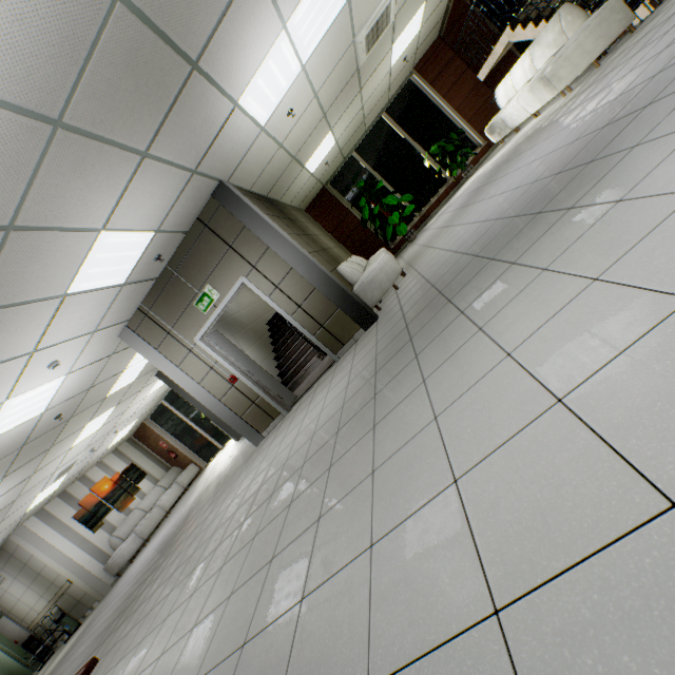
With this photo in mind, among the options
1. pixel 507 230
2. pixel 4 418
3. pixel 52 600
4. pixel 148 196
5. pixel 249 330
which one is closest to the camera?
pixel 507 230

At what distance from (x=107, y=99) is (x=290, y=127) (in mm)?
3733

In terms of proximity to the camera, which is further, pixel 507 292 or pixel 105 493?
pixel 105 493

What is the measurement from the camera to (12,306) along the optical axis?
3557 mm

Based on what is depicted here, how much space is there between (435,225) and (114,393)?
360 inches

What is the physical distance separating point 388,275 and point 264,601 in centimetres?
498

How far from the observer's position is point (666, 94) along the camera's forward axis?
240 centimetres

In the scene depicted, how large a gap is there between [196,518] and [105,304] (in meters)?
4.18

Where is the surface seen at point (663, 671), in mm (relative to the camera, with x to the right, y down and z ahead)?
(574, 587, 593)

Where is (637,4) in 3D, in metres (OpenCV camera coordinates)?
(4.41, -4.89, 4.96)

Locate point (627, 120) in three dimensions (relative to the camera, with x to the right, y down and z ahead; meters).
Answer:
(2.29, -1.71, 2.67)

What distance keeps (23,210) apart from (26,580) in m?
13.4

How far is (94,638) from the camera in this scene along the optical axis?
20.1 feet

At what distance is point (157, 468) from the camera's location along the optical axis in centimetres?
1431

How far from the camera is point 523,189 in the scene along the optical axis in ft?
12.5

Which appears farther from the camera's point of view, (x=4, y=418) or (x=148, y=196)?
(x=4, y=418)

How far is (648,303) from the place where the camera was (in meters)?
1.20

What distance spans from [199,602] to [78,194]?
3846mm

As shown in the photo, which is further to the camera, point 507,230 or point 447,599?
point 507,230

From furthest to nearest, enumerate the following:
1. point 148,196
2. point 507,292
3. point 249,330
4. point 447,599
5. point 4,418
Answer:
point 249,330 > point 4,418 > point 148,196 > point 507,292 > point 447,599

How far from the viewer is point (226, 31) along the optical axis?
328cm

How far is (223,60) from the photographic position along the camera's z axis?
3.51 meters

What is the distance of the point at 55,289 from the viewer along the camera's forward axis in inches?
154
